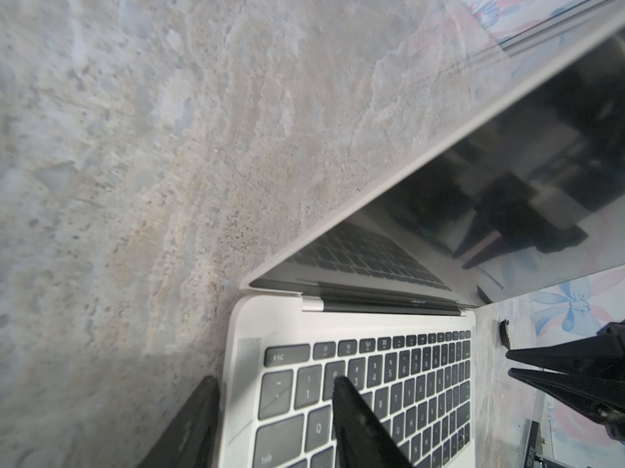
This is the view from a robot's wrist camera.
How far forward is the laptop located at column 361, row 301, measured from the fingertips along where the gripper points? Looks like 0.055 meters.
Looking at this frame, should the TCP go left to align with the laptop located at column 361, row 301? No
